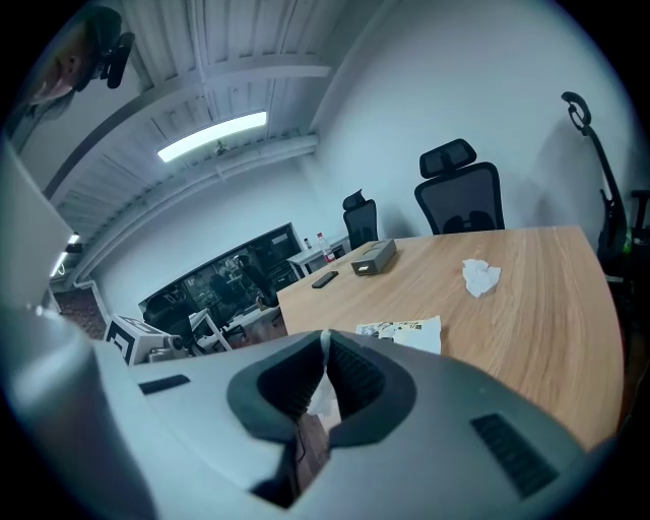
* **white wipe pixel:** x=323, y=391
* **camera proximity the point at x=423, y=186 vs the point at x=204, y=250:** the point at x=423, y=186
